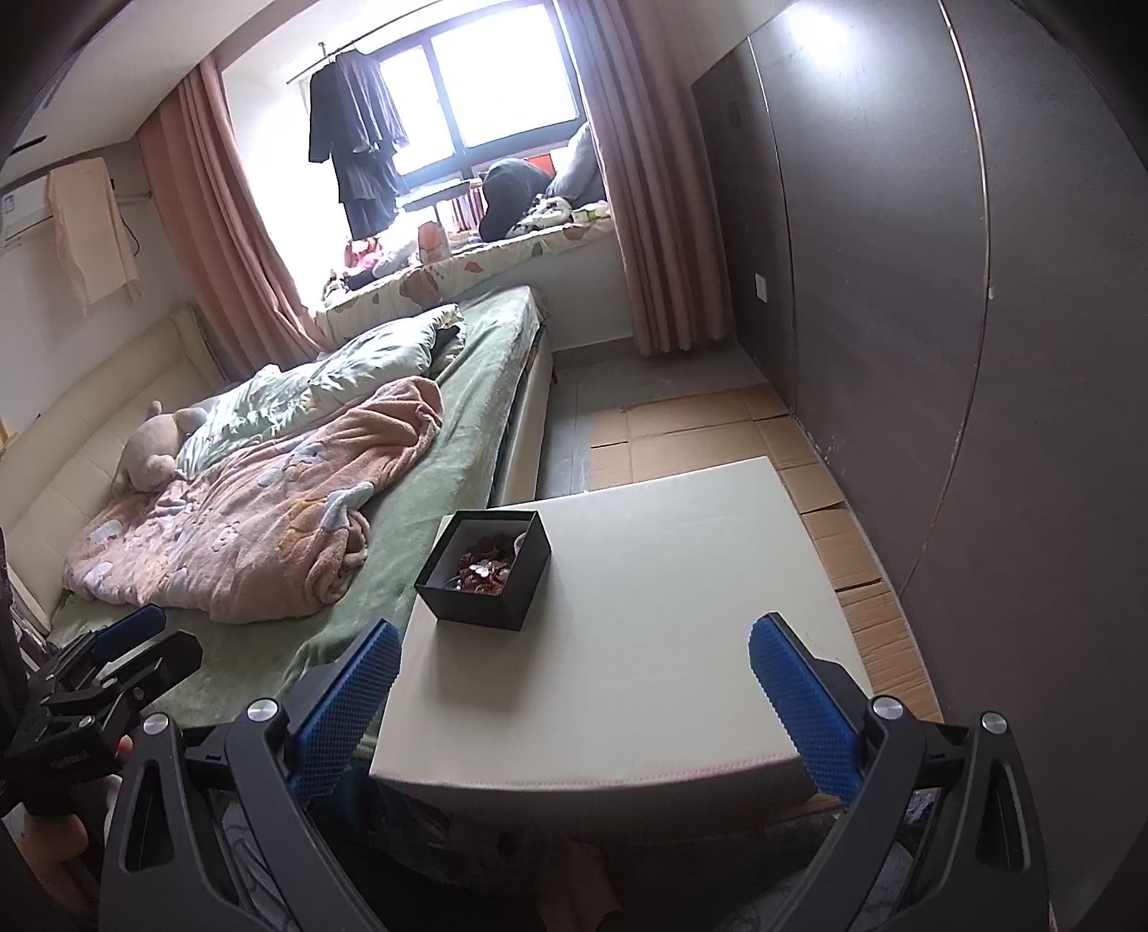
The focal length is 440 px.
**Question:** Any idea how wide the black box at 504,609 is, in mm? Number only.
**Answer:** 127

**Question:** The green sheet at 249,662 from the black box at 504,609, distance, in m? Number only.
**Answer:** 0.41

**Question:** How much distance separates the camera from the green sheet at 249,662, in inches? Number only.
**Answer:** 18

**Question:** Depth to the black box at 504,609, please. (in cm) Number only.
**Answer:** 41

